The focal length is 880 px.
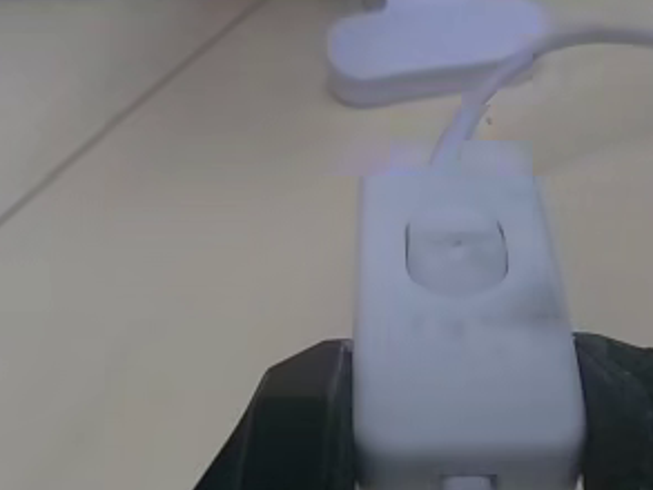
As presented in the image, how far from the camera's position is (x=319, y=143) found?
0.908 ft

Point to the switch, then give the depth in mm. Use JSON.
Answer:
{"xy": [469, 339], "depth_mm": 87}

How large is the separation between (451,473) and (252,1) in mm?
301

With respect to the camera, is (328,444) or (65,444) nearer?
(328,444)

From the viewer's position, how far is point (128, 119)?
0.30m

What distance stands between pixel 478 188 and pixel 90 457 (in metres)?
0.12

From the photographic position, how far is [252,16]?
0.35m

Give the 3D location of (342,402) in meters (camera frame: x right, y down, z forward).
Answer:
(0.002, 0.015, 0.082)

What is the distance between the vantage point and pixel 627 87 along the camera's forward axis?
0.896 ft

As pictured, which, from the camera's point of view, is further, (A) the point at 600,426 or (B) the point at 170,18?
(B) the point at 170,18

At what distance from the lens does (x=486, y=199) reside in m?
0.10

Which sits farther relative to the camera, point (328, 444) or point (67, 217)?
point (67, 217)

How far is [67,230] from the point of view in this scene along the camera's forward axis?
25.7 centimetres

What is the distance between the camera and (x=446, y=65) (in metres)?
0.28

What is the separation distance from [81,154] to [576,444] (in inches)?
9.23

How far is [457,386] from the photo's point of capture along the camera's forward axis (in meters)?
0.08

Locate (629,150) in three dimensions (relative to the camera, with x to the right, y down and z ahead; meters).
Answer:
(0.087, -0.027, 0.247)

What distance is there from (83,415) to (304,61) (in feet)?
0.53
